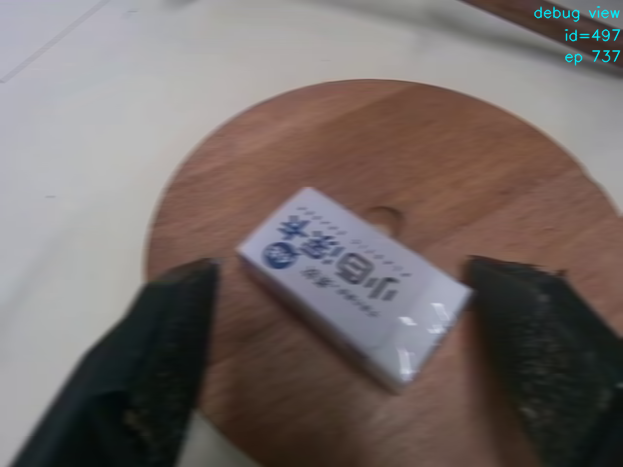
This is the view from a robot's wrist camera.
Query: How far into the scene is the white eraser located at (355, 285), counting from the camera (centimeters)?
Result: roughly 9.2 cm
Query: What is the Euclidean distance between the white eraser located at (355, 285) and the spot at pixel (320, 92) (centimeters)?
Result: roughly 9.0 cm
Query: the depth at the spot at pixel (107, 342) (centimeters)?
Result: roughly 7.0 cm
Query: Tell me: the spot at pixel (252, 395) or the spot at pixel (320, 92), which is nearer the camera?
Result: the spot at pixel (252, 395)
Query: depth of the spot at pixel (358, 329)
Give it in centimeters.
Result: roughly 8.6 cm
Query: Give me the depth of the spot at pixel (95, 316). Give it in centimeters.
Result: roughly 12.1 cm
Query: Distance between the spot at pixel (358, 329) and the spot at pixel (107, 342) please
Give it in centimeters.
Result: roughly 5.1 cm
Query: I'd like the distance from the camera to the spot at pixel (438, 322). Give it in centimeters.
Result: roughly 8.7 cm
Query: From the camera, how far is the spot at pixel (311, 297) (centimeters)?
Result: roughly 9.1 cm
